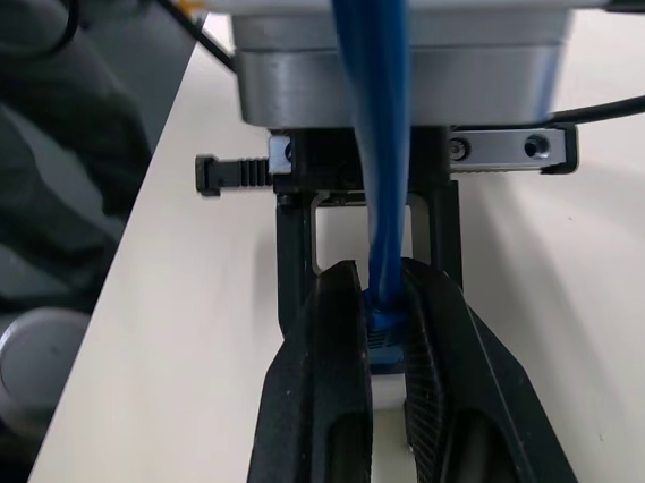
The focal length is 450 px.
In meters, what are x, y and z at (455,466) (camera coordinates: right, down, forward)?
(0.019, 0.032, 0.062)

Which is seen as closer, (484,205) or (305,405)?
(305,405)

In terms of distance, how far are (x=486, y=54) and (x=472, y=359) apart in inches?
1.91

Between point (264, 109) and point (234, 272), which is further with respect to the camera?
point (234, 272)

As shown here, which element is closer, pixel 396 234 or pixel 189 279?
pixel 396 234

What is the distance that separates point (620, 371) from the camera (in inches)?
5.47

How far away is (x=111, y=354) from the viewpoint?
0.157 m

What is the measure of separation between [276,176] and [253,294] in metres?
0.069

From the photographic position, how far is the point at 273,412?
6.1 centimetres

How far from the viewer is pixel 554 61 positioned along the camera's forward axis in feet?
0.239

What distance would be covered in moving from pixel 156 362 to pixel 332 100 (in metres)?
0.116

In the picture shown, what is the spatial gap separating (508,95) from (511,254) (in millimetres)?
105

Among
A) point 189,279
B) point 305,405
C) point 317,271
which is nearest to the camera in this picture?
point 305,405

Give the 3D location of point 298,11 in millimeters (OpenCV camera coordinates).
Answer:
(-4, -35, 67)

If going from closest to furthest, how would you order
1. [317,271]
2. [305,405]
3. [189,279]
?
[305,405] < [317,271] < [189,279]

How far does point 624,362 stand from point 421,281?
0.105 meters

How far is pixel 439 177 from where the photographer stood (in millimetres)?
103

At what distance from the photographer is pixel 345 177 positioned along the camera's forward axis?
0.106 meters

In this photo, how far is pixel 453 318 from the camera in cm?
7.0

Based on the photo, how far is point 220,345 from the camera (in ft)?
0.510

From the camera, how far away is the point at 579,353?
0.145 metres

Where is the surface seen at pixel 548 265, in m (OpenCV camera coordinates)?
(0.083, 0.009, 0.163)

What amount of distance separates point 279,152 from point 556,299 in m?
0.113
